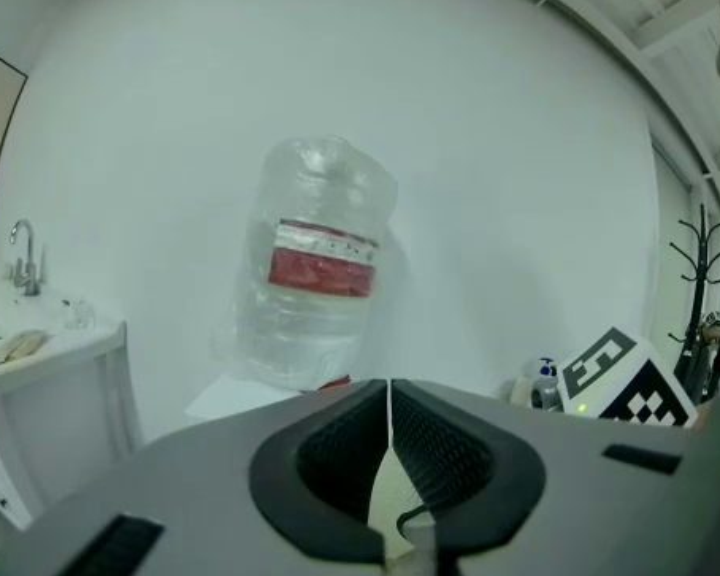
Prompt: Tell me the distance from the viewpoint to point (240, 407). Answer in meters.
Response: Close to 0.350 m.

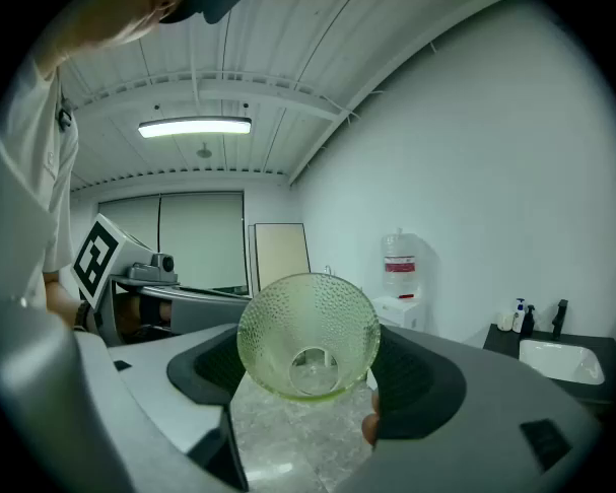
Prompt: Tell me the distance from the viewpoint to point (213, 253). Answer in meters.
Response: Close to 2.587 m.

